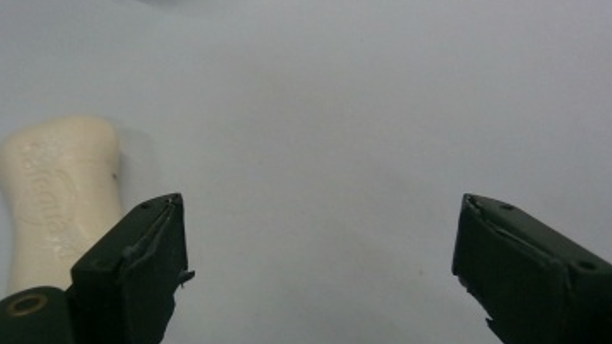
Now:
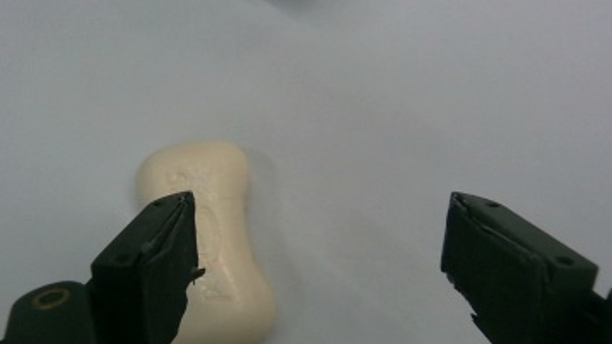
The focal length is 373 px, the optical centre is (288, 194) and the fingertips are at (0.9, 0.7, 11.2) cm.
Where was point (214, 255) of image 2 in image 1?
[70, 215]
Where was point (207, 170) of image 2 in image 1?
[63, 135]
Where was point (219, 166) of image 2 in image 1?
[78, 132]
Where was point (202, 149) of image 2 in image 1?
[59, 120]
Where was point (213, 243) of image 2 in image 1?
[68, 203]
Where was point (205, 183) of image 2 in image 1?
[61, 148]
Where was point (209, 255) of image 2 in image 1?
[64, 216]
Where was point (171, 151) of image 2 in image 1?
[26, 126]
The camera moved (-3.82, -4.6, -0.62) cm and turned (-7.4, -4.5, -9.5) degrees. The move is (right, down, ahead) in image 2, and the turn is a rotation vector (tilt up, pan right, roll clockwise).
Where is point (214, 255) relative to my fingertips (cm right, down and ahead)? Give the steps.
Same point in image 1: (70, 215)
Lens distortion: small
Corrected for the turn = (70, 215) rotated by (7.4, 4.5, 9.5) degrees = (110, 134)
Parallax in y = 134 - 255 = -121 px
Pixels from centre = 134 - 194 = -60 px
Depth = (focal length * move down - pixels from centre * move ahead) / parallax = (373 * (-4.6) - (-60) * (-0.62)) / (-121) = (-1715.8 - 37.2) / (-121) = -1753 / (-121) = 14.5 cm
Right of the camera = (x - centre x) * depth / focal length = (214 - 288) * 14.5 / 373 = -2.9 cm
Down from the camera = (y - centre y) * depth / focal length = (255 - 194) * 14.5 / 373 = 2.4 cm
Offset = (right, down, depth) - fingertips = (-2.9, 2.4, 14.5) - (0.9, 0.7, 11.2) = (-3.8, 1.7, 3.3) cm
Is that point where the fingertips would close? no
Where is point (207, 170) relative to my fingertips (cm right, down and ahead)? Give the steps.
Same point in image 1: (63, 135)
Lens distortion: small
Corrected for the turn = (63, 135) rotated by (7.4, 4.5, 9.5) degrees = (111, 54)
Parallax in y = 54 - 170 = -116 px
Pixels from centre = 54 - 194 = -140 px
Depth = (focal length * move down - pixels from centre * move ahead) / parallax = (373 * (-4.6) - (-140) * (-0.62)) / (-116) = (-1715.8 - 86.8) / (-116) = -1802.6 / (-116) = 15.5 cm
Right of the camera = (x - centre x) * depth / focal length = (207 - 288) * 15.5 / 373 = -3.4 cm
Down from the camera = (y - centre y) * depth / focal length = (170 - 194) * 15.5 / 373 = -1.0 cm
Offset = (right, down, depth) - fingertips = (-3.4, -1.0, 15.5) - (0.9, 0.7, 11.2) = (-4.3, -1.7, 4.3) cm
Is that point where the fingertips would close? no
